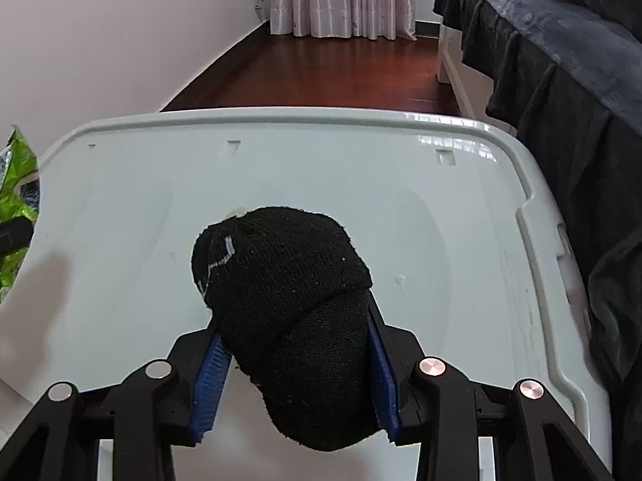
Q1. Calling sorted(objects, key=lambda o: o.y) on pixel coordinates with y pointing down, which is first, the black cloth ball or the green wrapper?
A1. the green wrapper

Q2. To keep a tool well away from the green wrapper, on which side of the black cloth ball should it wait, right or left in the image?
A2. right

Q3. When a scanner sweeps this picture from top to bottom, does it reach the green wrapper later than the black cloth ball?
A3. no

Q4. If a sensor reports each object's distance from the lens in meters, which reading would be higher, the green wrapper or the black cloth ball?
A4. the green wrapper

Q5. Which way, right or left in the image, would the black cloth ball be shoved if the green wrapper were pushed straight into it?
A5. right

